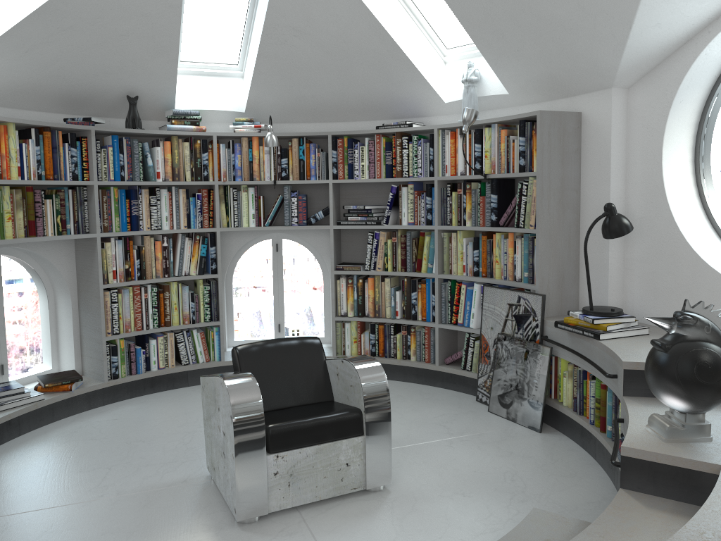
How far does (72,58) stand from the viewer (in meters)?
4.20

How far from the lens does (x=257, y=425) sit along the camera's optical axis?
9.47 ft

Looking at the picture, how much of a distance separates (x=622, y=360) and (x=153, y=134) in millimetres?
3724

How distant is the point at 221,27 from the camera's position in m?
17.5

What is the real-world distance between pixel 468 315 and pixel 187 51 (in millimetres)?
15075

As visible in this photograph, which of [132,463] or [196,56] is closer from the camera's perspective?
[132,463]

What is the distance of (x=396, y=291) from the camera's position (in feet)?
16.8

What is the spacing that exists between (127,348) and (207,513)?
6.97ft

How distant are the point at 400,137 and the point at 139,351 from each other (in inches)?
104

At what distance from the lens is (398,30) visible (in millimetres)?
4518

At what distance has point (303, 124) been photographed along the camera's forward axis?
548 centimetres

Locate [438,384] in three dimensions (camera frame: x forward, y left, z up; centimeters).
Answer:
(495, -62, -106)

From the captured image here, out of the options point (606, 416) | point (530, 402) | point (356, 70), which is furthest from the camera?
point (356, 70)

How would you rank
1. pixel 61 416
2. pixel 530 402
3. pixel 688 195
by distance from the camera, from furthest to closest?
pixel 61 416 → pixel 530 402 → pixel 688 195

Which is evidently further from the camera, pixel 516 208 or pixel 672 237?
pixel 516 208

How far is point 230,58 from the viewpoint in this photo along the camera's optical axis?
17.7 m

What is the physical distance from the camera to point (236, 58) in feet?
58.0

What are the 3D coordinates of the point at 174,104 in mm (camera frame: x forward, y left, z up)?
(5037, 1497, 1187)

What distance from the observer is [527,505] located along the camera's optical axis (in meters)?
3.05

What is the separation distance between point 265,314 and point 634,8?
28.2 m

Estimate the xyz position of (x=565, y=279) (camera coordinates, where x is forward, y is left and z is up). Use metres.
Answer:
(4.22, -1.38, -0.19)

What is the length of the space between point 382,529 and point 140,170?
10.7 feet

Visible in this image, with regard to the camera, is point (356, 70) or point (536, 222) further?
point (356, 70)
